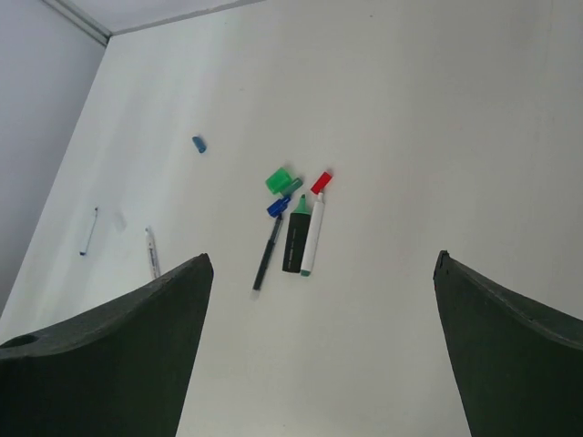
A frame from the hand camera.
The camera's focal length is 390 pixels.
Q1. Distance from camera: which is greater, the spot at pixel x=445, y=64 or the spot at pixel x=117, y=376?
A1. the spot at pixel x=445, y=64

Q2. Distance from camera: which is greater, the spot at pixel x=348, y=238 or the spot at pixel x=48, y=125?
A2. the spot at pixel x=48, y=125

Q3. Distance from camera: which is greater, the spot at pixel x=310, y=32 or the spot at pixel x=4, y=196?
A3. the spot at pixel x=4, y=196

